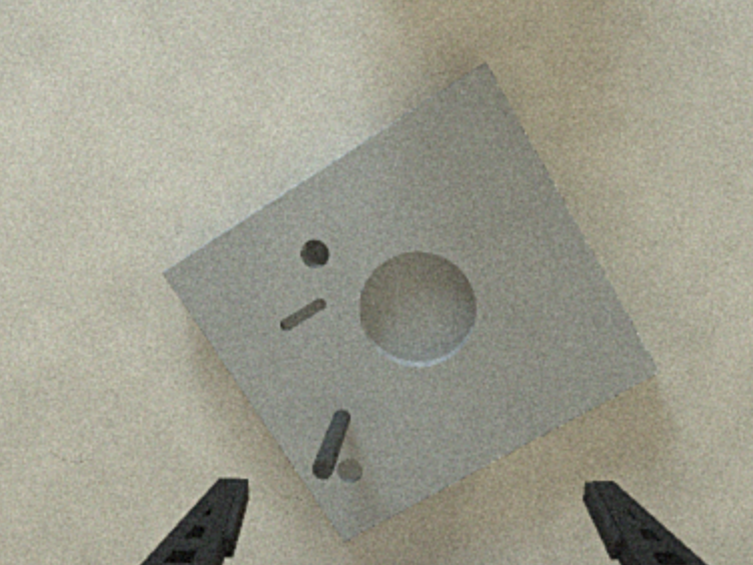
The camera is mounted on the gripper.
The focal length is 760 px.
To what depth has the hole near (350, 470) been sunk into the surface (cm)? 0.3
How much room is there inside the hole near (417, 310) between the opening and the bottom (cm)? 0.8
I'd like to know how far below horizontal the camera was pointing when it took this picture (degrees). 80
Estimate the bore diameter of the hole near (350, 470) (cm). 1.0
